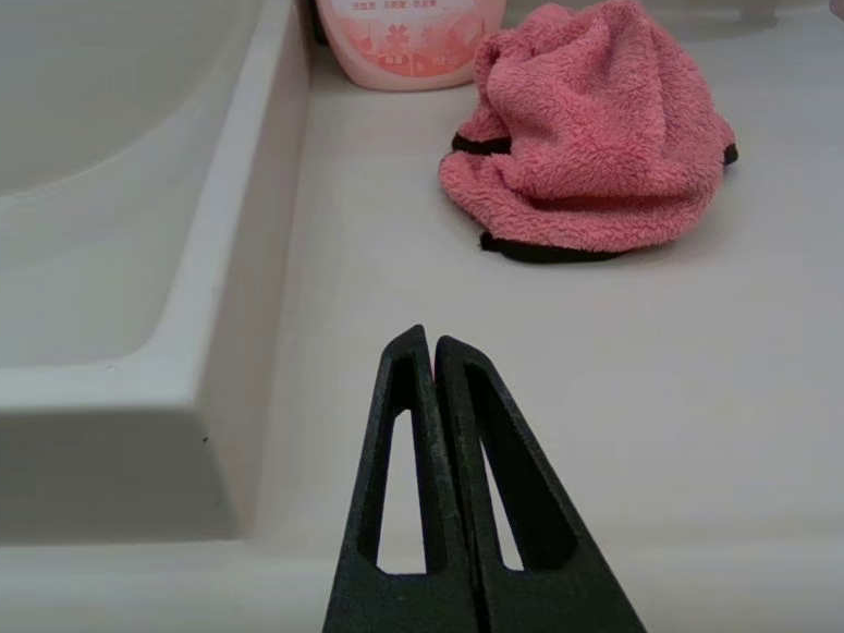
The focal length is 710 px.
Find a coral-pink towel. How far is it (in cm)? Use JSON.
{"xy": [585, 131], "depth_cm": 28.3}
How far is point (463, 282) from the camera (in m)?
0.293
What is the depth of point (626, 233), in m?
0.288
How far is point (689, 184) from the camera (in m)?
0.288
